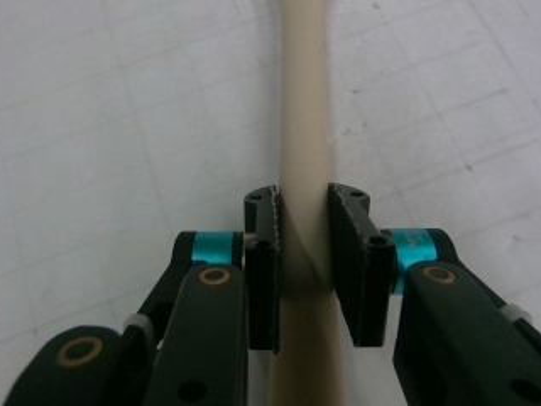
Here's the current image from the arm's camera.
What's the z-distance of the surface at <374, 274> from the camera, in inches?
2.8

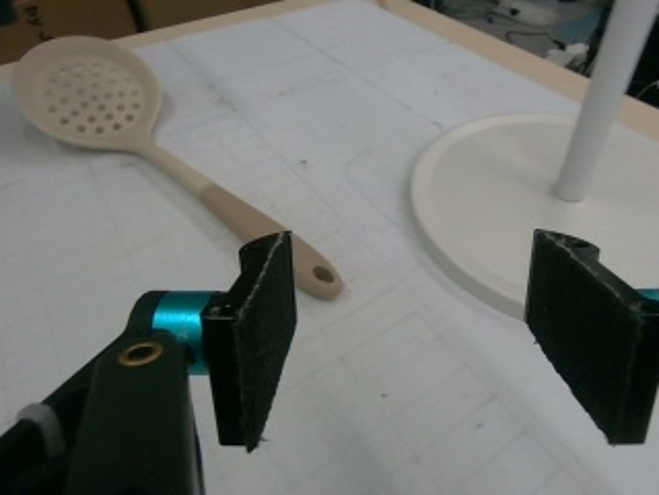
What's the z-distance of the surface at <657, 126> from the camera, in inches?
14.5

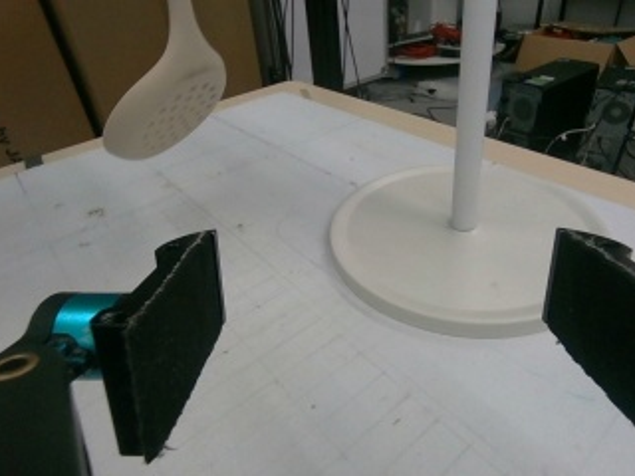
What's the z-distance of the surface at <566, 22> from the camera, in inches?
118.1

